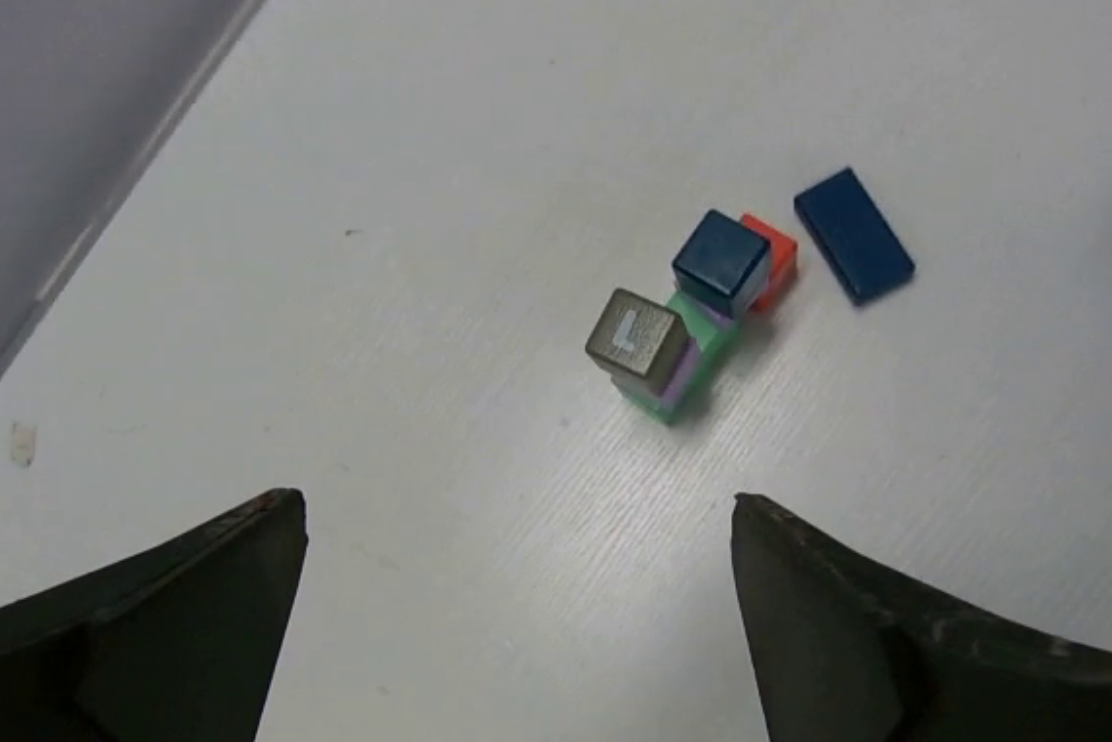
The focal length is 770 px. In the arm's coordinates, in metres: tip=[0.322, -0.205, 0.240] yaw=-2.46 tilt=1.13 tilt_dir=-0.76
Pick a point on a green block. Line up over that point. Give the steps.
Green block: at (714, 336)
Going straight down, the gripper lands at: (663, 565)
Error right in the picture: about 0.031 m
Error up in the picture: about 0.101 m
Picture right, in the arm's axes = (cos(yaw), sin(yaw)) = (cos(-2.46), sin(-2.46)) = (-0.777, -0.630)
Picture up, in the arm's axes = (-sin(yaw), cos(yaw)) = (0.630, -0.777)
Move = error right * picture right + error up * picture up = 0.031 * (-0.777, -0.630) + 0.101 * (0.630, -0.777) = (0.040, -0.098) m
Target = tip + move = (0.322, -0.205) + (0.040, -0.098) = (0.362, -0.303) m
Distance to move = sqrt(0.040^2 + (-0.098)^2) = 0.106 m
Lined up before the move (within 0.02 m)? 0.106 >= 0.02, so no
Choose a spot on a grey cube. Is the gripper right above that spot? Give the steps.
Grey cube: at (640, 338)
Going straight down, the gripper lands at: (663, 565)
Error right in the picture: about 0.005 m (as if seen from straight overhead; perspective puts the point's pixel left of the landing spot)
Error up in the picture: about 0.082 m
Picture right, in the arm's axes = (cos(yaw), sin(yaw)) = (cos(-2.46), sin(-2.46)) = (-0.777, -0.630)
Picture up, in the arm's axes = (-sin(yaw), cos(yaw)) = (0.630, -0.777)
Move = error right * picture right + error up * picture up = 0.005 * (-0.777, -0.630) + 0.082 * (0.630, -0.777) = (0.048, -0.067) m
Target = tip + move = (0.322, -0.205) + (0.048, -0.067) = (0.370, -0.272) m
Distance to move = sqrt(0.048^2 + (-0.067)^2) = 0.082 m
Lined up (within 0.02 m)? 0.082 >= 0.02, so no
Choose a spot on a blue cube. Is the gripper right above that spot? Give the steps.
Blue cube: at (722, 260)
Going straight down, the gripper lands at: (663, 565)
Error right in the picture: about 0.037 m
Error up in the picture: about 0.117 m
Picture right, in the arm's axes = (cos(yaw), sin(yaw)) = (cos(-2.46), sin(-2.46)) = (-0.777, -0.630)
Picture up, in the arm's axes = (-sin(yaw), cos(yaw)) = (0.630, -0.777)
Move = error right * picture right + error up * picture up = 0.037 * (-0.777, -0.630) + 0.117 * (0.630, -0.777) = (0.045, -0.114) m
Target = tip + move = (0.322, -0.205) + (0.045, -0.114) = (0.367, -0.319) m
Distance to move = sqrt(0.045^2 + (-0.114)^2) = 0.123 m
Lined up (within 0.02 m)? 0.123 >= 0.02, so no
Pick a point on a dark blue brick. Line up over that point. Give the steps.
Dark blue brick: at (835, 209)
Going straight down, the gripper lands at: (663, 565)
Error right in the picture: about 0.089 m
Error up in the picture: about 0.162 m
Picture right, in the arm's axes = (cos(yaw), sin(yaw)) = (cos(-2.46), sin(-2.46)) = (-0.777, -0.630)
Picture up, in the arm's axes = (-sin(yaw), cos(yaw)) = (0.630, -0.777)
Move = error right * picture right + error up * picture up = 0.089 * (-0.777, -0.630) + 0.162 * (0.630, -0.777) = (0.033, -0.182) m
Target = tip + move = (0.322, -0.205) + (0.033, -0.182) = (0.355, -0.387) m
Distance to move = sqrt(0.033^2 + (-0.182)^2) = 0.185 m
Lined up before the move (within 0.02 m)? 0.185 >= 0.02, so no
